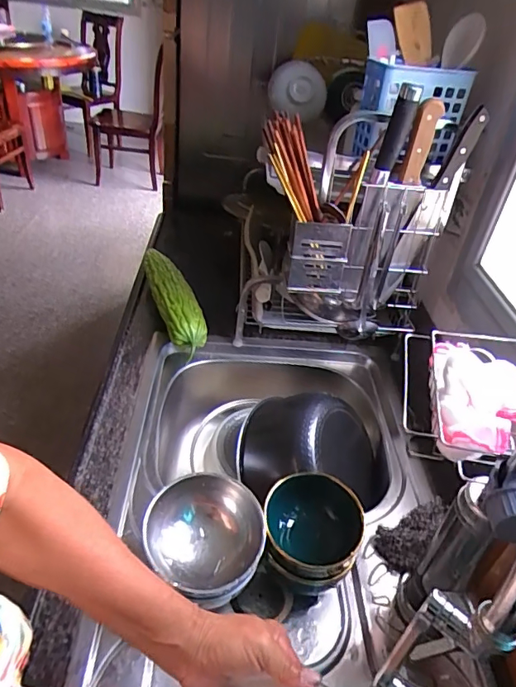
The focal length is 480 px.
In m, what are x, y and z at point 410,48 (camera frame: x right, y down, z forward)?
(0.220, -0.427, 0.695)

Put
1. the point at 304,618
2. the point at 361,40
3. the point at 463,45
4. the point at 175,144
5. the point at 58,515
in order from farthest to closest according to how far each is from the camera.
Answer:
the point at 175,144 > the point at 361,40 > the point at 463,45 > the point at 304,618 > the point at 58,515

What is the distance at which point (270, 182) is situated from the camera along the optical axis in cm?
72.9

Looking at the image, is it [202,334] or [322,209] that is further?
[202,334]

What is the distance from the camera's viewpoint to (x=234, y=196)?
1.159 metres

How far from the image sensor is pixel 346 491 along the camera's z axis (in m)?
0.545

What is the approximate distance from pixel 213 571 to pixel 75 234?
2572mm

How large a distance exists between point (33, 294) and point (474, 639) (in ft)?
7.409

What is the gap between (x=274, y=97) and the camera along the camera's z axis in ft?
3.049

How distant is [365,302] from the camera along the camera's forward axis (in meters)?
0.757

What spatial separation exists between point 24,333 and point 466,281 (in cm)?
180.3

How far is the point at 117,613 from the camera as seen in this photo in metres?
0.382

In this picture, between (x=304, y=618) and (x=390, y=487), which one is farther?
(x=390, y=487)

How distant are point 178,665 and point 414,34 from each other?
77.9cm

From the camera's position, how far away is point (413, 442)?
723mm

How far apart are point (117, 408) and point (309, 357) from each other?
35.8 centimetres

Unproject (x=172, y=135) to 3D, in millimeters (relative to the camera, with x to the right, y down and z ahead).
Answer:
(-227, -552, 1278)

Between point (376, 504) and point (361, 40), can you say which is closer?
point (376, 504)

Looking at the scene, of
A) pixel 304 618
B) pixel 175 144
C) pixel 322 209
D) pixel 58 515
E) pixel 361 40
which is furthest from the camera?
pixel 175 144

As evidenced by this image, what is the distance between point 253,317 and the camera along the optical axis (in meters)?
0.872

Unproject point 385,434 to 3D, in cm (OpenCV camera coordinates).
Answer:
(21.1, 15.1, 79.5)

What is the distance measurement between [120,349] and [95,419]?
16.4 centimetres

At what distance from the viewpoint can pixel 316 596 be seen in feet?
1.751
